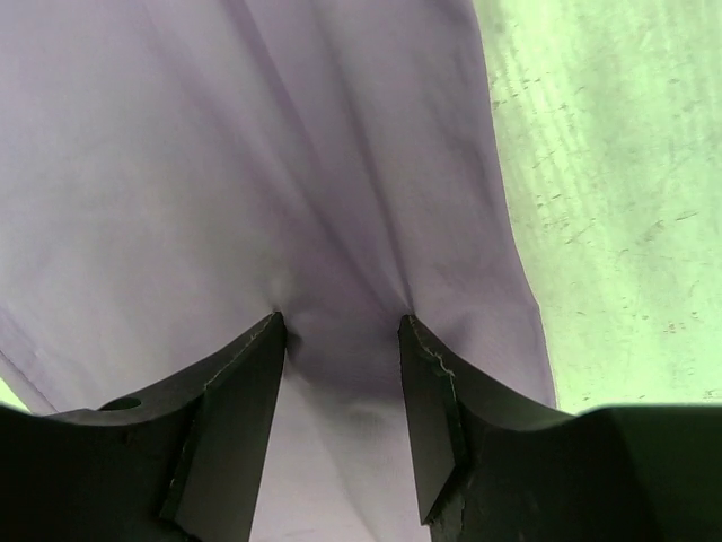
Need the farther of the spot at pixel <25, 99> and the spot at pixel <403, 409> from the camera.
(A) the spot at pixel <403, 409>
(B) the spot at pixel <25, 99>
A
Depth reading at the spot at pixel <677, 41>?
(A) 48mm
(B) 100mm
B
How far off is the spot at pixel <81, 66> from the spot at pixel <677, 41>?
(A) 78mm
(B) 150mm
B
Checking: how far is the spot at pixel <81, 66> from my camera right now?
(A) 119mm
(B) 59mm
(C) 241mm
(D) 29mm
A
